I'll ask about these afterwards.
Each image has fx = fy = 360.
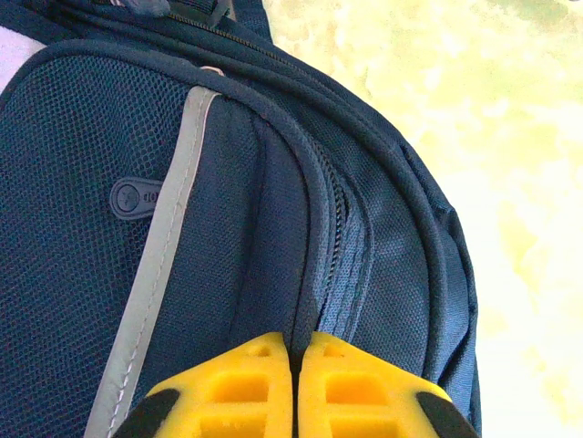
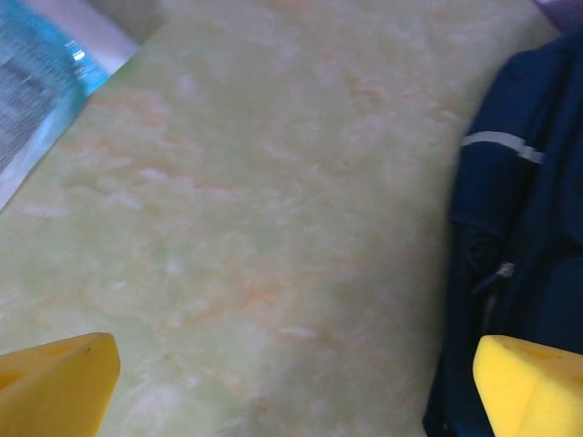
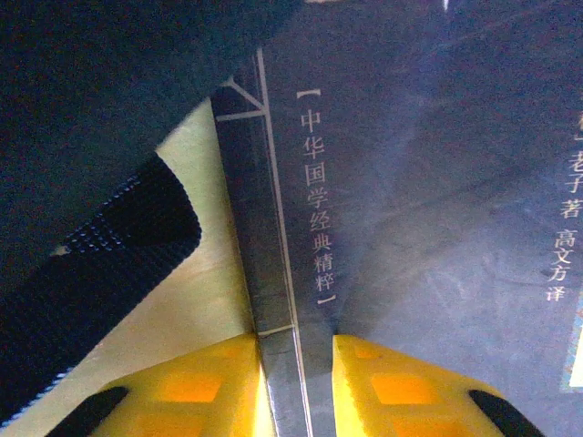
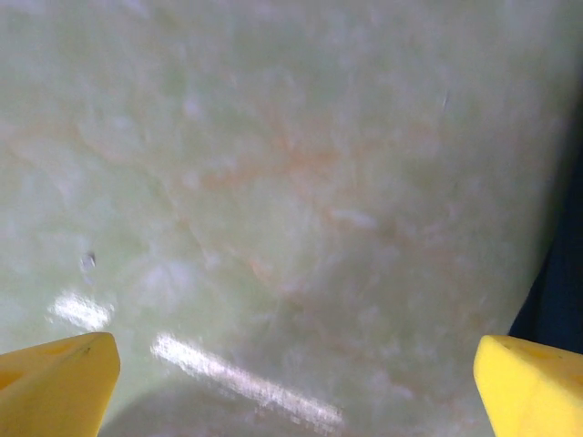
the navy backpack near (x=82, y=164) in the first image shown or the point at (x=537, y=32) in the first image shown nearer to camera The navy backpack near (x=82, y=164) in the first image shown is nearer the lens.
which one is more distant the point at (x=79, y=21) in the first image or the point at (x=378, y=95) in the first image The point at (x=378, y=95) in the first image, it's more distant.
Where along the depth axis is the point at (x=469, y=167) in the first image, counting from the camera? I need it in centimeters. The depth is 27.1 cm.
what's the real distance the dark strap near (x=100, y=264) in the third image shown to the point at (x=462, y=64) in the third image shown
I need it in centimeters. Just about 7.7 cm.
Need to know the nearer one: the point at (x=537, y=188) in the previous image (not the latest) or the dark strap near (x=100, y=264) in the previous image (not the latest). The nearer one is the dark strap near (x=100, y=264) in the previous image (not the latest).
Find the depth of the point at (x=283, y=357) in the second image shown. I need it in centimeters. 27.5 cm from the camera.
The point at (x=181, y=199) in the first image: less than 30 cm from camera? yes
